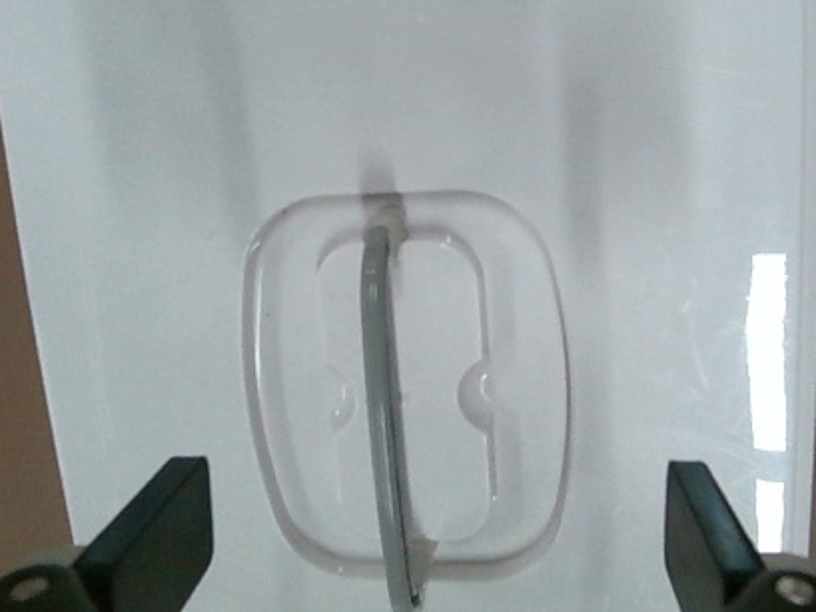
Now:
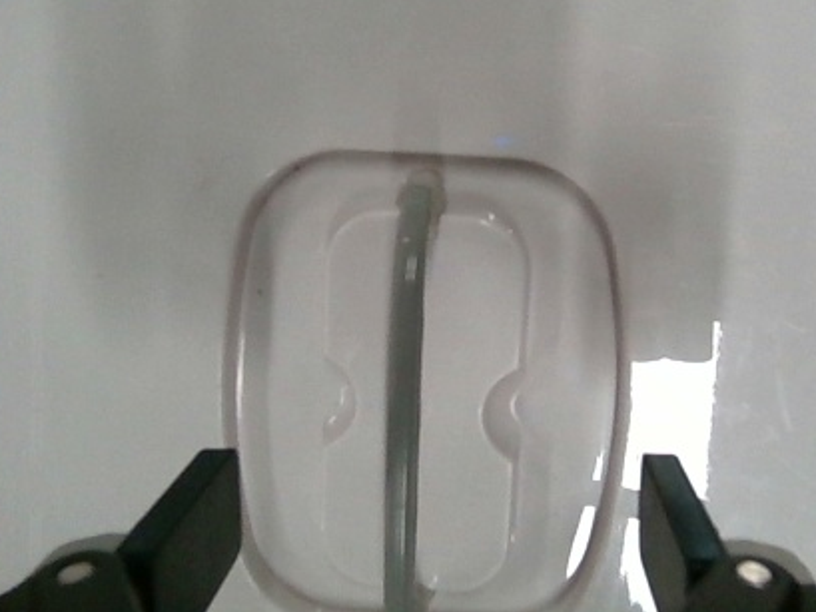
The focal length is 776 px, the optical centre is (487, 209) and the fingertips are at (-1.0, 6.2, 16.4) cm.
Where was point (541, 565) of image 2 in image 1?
[521, 514]
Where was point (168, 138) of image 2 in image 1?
[179, 199]
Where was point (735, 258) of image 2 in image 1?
[647, 255]
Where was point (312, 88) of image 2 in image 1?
[289, 149]
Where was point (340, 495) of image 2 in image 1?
[351, 471]
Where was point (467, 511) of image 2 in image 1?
[455, 476]
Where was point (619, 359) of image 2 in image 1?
[566, 344]
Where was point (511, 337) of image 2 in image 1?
[474, 334]
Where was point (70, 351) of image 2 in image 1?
[123, 373]
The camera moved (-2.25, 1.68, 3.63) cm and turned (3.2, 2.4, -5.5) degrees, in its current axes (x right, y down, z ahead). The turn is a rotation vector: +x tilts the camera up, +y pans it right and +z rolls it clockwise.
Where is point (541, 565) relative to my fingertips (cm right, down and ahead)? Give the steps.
Match in image 1: (521, 514)
Lens distortion: small
With the camera's turn undone = (521, 514) rotated by (-3.2, -2.4, 5.5) degrees = (457, 565)
Shift in x = 457 - 541 = -84 px
Pixels from centre = 457 - 487 = -30 px
Depth = (focal length * move right - pixels from centre * move ahead) / shift = (776 * (-2.25) - (-30) * 3.63) / (-84) = (-1746 - (-108.9)) / (-84) = -1637.1 / (-84) = 19.5 cm
Right of the camera = (x - centre x) * depth / focal length = (541 - 487) * 19.5 / 776 = 1.4 cm
Down from the camera = (y - centre y) * depth / focal length = (565 - 209) * 19.5 / 776 = 8.9 cm
Offset = (right, down, depth) - fingertips = (1.4, 8.9, 19.5) - (-1.0, 6.2, 16.4) = (2.4, 2.7, 3.1) cm
If I closed now, would that point be between the fingertips? no
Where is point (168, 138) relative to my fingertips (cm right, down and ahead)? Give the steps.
Match in image 1: (179, 199)
Lens distortion: small
With the camera's turn undone = (179, 199) rotated by (-3.2, -2.4, 5.5) degrees = (141, 211)
Shift in y = 211 - 138 = 73 px
Pixels from centre = 211 - 209 = 2 px
Depth = (focal length * move down - pixels from centre * move ahead) / shift = (776 * 1.68 - 2 * 3.63) / 73 = (1303.68 - 7.26) / 73 = 1296.42 / 73 = 17.8 cm
Right of the camera = (x - centre x) * depth / focal length = (168 - 487) * 17.8 / 776 = -7.3 cm
Down from the camera = (y - centre y) * depth / focal length = (138 - 209) * 17.8 / 776 = -1.6 cm
Offset = (right, down, depth) - fingertips = (-7.3, -1.6, 17.8) - (-1.0, 6.2, 16.4) = (-6.3, -7.8, 1.4) cm
If I closed now, would that point be between the fingertips? no
